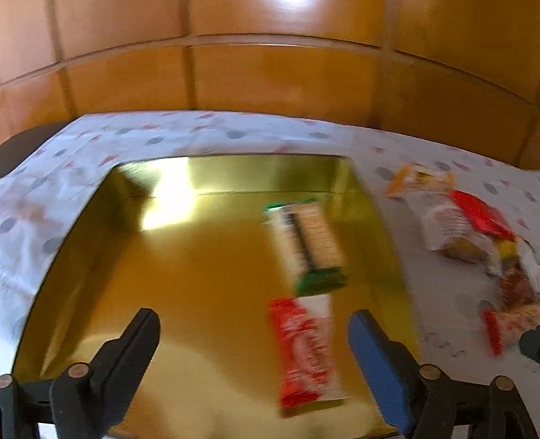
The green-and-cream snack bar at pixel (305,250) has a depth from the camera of 0.250 m.
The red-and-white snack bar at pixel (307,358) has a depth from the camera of 0.176 m.
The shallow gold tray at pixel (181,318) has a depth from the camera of 0.218 m.
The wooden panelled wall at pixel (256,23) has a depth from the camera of 0.444 m.
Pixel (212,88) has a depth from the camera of 0.545 m.
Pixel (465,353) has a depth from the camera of 0.189 m.
